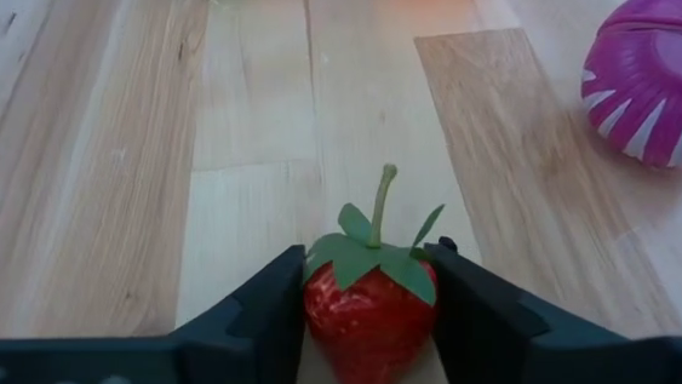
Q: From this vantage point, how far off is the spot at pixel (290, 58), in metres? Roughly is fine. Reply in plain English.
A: The camera is separated from the spot at pixel (290, 58) by 0.16 metres.
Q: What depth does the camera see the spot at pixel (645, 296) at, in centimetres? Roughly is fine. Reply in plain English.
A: In this image, the depth of the spot at pixel (645, 296) is roughly 11 centimetres.
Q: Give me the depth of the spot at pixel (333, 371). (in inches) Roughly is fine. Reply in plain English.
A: From the lens, the spot at pixel (333, 371) is about 4 inches away.
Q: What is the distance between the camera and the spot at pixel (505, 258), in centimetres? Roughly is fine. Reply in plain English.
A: The depth of the spot at pixel (505, 258) is 11 centimetres.
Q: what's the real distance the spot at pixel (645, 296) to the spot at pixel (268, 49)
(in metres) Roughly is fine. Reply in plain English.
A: A string stretched from the spot at pixel (645, 296) to the spot at pixel (268, 49) would measure 0.15 metres.
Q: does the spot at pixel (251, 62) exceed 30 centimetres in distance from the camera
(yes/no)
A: No
